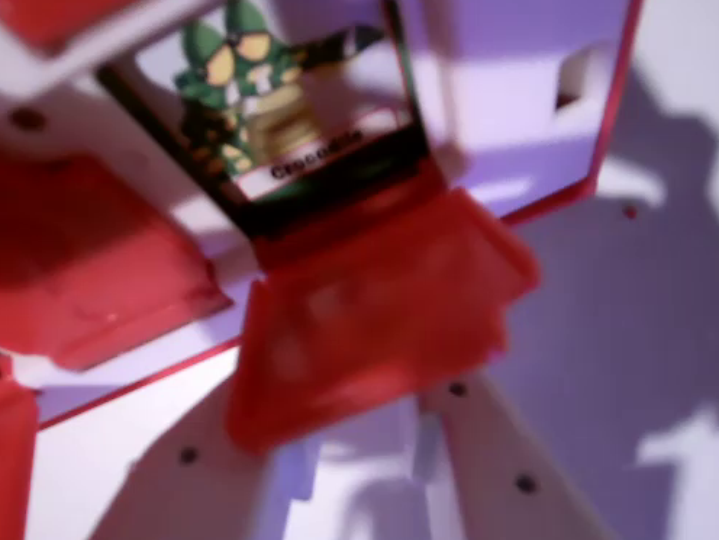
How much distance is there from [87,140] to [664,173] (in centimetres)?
8.5

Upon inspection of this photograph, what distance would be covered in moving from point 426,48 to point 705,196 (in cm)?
6.5

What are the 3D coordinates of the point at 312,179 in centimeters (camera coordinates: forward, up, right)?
(6.6, 1.2, -0.6)

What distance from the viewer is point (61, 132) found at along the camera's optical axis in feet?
0.137

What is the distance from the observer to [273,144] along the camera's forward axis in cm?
5.9

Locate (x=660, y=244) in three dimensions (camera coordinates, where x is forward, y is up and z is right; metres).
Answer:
(0.089, 0.004, 0.050)

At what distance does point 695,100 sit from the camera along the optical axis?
8.3 centimetres

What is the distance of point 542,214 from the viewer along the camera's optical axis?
0.076 metres

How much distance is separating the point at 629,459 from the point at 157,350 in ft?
0.293

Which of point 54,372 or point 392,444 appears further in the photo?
point 392,444

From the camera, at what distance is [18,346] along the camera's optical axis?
6.0 cm

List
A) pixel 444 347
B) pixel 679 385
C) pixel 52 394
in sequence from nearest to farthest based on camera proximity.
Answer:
1. pixel 444 347
2. pixel 52 394
3. pixel 679 385

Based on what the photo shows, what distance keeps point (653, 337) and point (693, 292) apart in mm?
10

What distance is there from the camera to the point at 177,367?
0.261ft

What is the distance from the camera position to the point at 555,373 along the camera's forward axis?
0.095 metres

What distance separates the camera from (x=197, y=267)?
60 mm

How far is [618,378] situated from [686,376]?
0.48 inches

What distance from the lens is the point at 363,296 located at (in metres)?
0.056

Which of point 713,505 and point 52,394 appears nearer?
point 52,394

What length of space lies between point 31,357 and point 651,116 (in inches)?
3.88

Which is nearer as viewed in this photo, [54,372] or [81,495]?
[54,372]

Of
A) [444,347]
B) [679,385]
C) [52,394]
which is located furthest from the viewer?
[679,385]

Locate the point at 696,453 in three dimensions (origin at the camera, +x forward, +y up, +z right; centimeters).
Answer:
(10.1, -3.5, 6.4)
